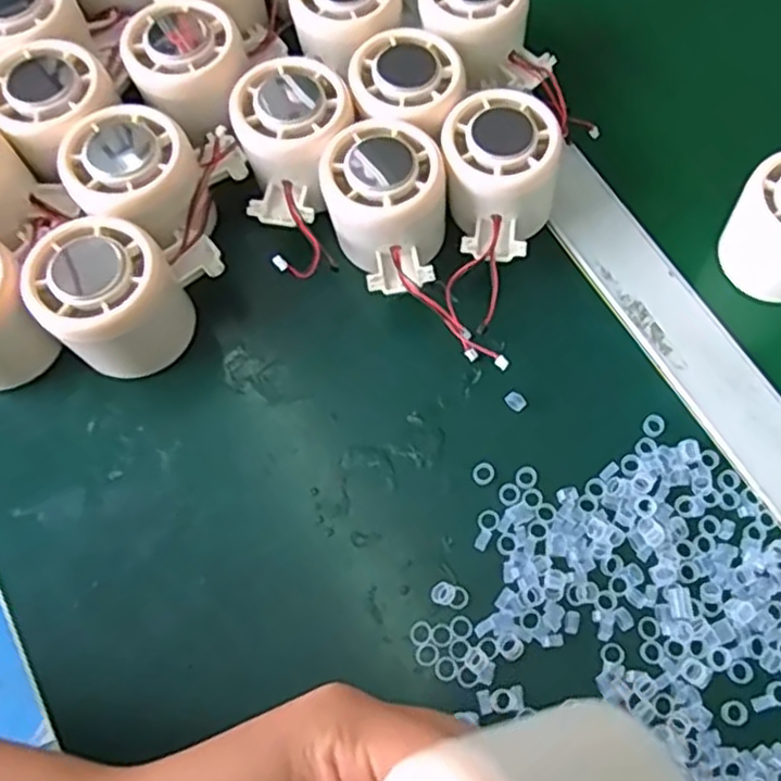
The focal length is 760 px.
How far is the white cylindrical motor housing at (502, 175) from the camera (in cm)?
36.8
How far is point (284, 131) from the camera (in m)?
0.343
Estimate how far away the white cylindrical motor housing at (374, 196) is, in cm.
36.1
